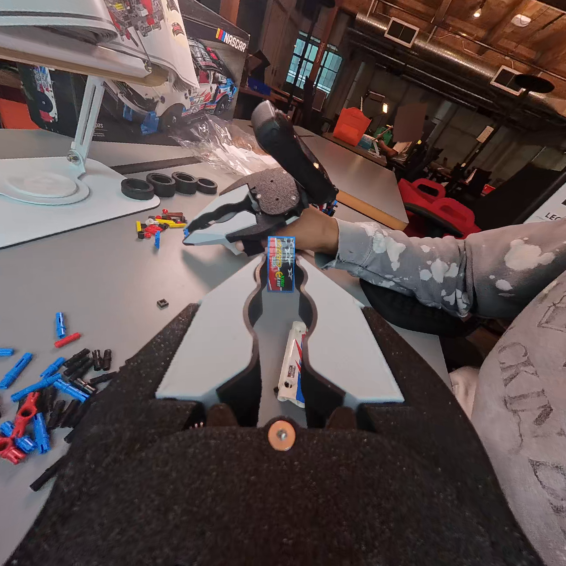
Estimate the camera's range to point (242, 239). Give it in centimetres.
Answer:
27.7 centimetres
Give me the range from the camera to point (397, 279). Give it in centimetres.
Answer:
36.0 centimetres
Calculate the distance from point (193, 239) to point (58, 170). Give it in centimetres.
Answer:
23.0 centimetres
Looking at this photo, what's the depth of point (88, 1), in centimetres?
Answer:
18.3 centimetres
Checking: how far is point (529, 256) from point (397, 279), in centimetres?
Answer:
15.3 centimetres
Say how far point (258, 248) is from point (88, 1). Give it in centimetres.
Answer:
24.1 centimetres
